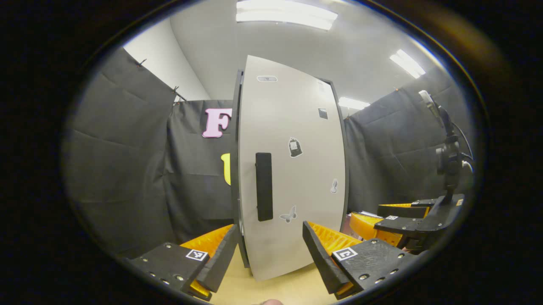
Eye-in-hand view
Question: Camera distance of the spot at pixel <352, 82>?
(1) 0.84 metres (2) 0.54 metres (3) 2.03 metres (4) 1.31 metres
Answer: 3

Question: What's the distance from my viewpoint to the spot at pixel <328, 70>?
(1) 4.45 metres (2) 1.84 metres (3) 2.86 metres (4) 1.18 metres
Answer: 2

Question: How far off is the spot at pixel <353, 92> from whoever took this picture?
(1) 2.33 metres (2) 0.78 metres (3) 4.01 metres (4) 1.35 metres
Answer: 1

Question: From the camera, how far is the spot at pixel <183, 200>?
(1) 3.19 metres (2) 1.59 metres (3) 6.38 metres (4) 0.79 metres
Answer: 4

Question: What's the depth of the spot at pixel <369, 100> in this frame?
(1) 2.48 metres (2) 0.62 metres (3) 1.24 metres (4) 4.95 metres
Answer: 1

